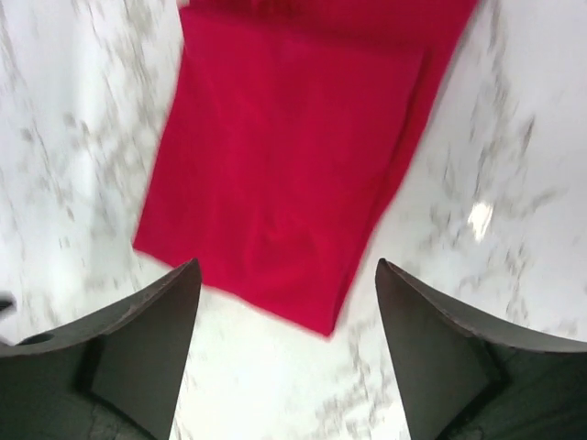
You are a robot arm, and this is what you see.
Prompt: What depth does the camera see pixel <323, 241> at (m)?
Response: About 0.244 m.

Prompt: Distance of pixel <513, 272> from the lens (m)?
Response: About 0.214 m.

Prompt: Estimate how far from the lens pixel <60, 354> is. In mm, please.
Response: About 61 mm.

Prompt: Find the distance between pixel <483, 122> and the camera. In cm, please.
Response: About 20.2 cm.

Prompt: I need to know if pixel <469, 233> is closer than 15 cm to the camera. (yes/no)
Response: No.

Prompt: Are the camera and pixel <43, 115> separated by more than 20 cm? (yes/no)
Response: Yes.

